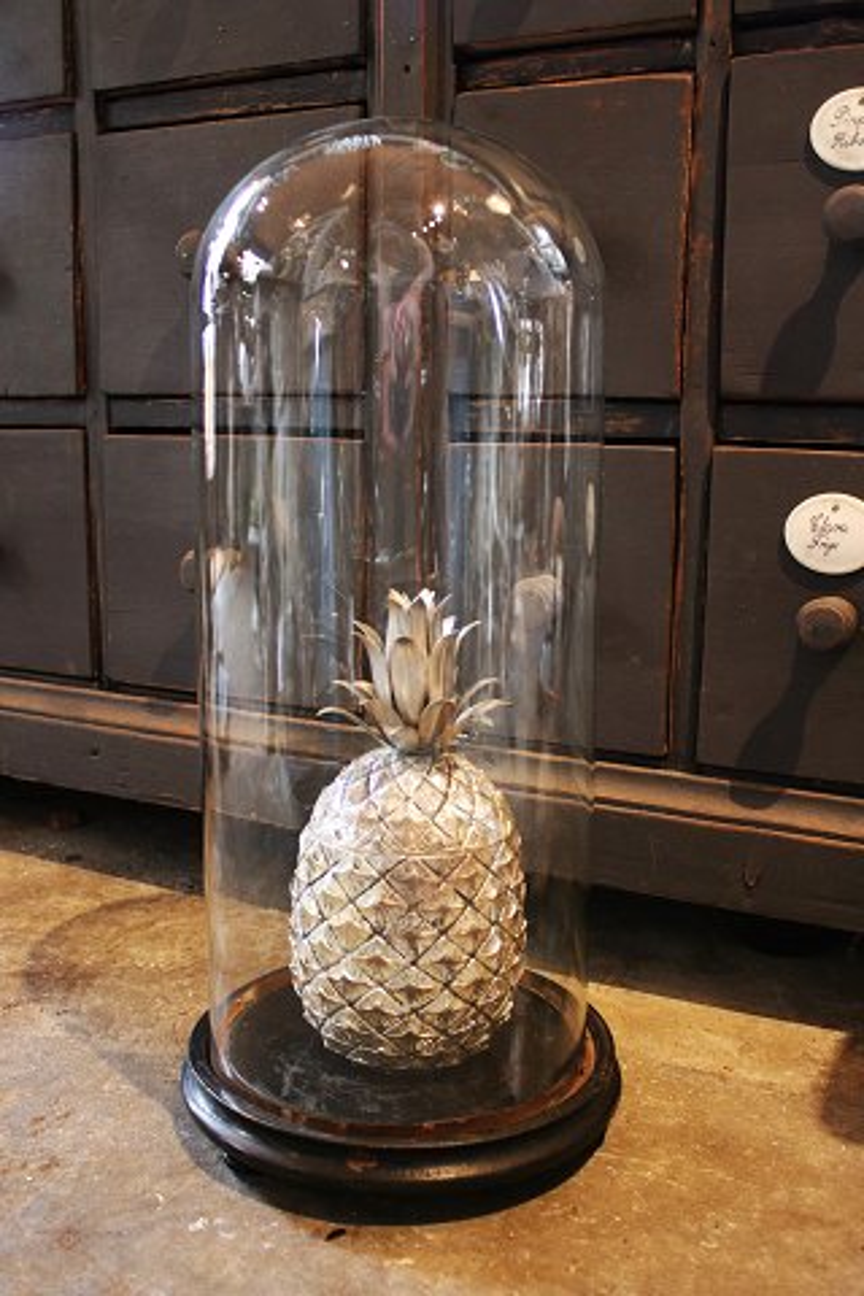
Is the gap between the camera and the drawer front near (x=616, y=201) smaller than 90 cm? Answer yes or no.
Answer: no
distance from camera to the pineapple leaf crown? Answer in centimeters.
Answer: About 107.3 cm.
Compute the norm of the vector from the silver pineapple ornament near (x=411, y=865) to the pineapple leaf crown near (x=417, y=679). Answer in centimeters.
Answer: It's about 10.0 cm.
